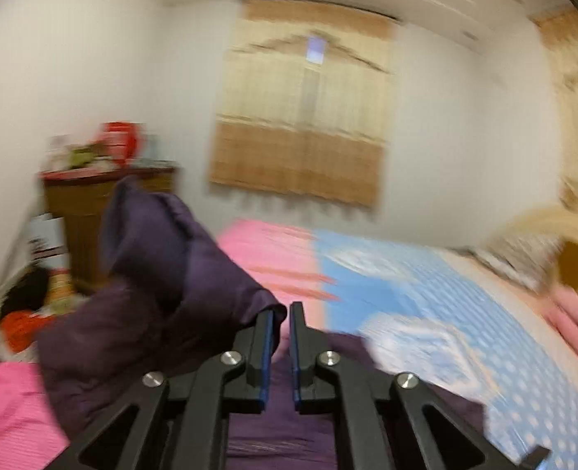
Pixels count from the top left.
depth of the point at (272, 237) relative to the point at (407, 366), how much more
(in feet)
Answer: 2.2
What's the distance from my viewpoint to the point at (182, 187) (feet)?
Answer: 6.9
How far does the camera sit from the point at (493, 214) (feet)?
Answer: 5.1
Depth to the point at (200, 42), please. (in feet)
Answer: 5.7
If you stretched a string from the point at (200, 42) straight to the point at (182, 187), how long would it be (feet)?
Answer: 4.7
